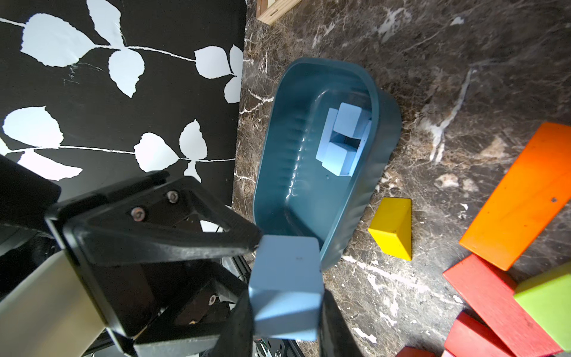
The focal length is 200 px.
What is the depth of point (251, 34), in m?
0.47
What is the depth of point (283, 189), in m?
0.35
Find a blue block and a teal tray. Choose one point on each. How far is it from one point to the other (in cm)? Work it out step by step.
Blue block: at (286, 288), depth: about 7.9 cm
Teal tray: at (312, 202), depth: about 31.0 cm
Offset in the image plane: about 4.6 cm
Depth offset = 31.0 - 7.9 = 23.1 cm
Distance = sqrt(offset in the image plane^2 + depth offset^2) = sqrt(4.6^2 + 23.1^2) = 23.6 cm
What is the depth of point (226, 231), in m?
0.10
